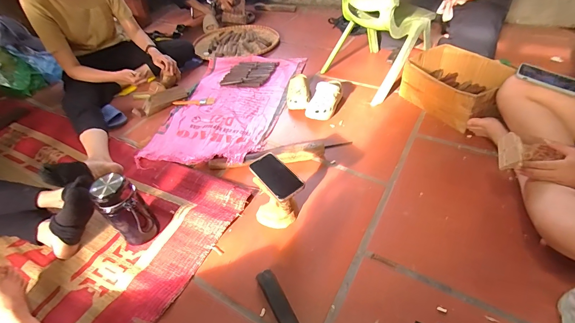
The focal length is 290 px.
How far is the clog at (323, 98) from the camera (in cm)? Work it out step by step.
Opposite edges: (333, 80), (315, 119)
Actual size ≈ 17.6 cm
Apparent size = √((333 - 315)² + (119 - 80)²) = 43 px
Distance from the camera = focal length × actual size / apparent size = 290 × 17.6 / 43 = 118.7 cm
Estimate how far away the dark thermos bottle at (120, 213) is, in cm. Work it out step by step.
Opposite edges: (98, 178), (153, 238)
Actual size ≈ 21.8 cm
Apparent size = √((153 - 98)² + (238 - 178)²) = 81 px
Distance from the camera = focal length × actual size / apparent size = 290 × 21.8 / 81 = 78.0 cm
